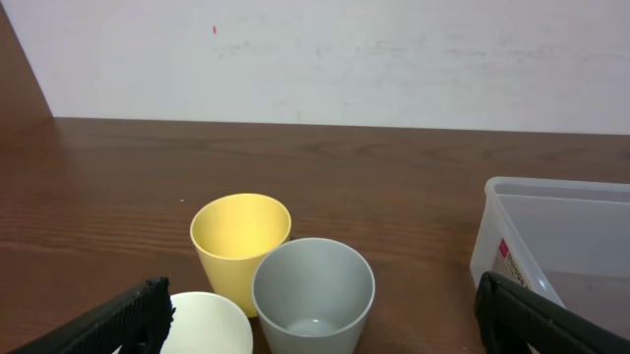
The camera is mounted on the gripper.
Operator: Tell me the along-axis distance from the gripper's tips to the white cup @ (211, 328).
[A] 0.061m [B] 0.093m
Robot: A
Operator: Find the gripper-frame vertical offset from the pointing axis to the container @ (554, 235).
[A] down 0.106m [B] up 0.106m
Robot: A
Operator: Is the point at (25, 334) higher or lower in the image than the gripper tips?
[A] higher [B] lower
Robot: B
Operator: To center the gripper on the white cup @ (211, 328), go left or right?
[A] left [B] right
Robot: A
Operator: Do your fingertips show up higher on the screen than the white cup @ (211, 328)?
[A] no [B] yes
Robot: B
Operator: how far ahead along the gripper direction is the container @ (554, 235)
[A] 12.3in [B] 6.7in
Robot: B
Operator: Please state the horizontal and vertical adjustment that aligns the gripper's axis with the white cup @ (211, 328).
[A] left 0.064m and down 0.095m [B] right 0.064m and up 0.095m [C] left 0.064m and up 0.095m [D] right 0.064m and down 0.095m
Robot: A
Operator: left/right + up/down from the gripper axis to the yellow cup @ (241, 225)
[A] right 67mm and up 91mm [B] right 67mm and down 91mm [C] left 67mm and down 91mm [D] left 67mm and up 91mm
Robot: C
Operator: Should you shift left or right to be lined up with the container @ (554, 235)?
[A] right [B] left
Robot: A
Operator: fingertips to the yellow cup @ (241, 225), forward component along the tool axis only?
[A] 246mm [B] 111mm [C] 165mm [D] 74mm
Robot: C
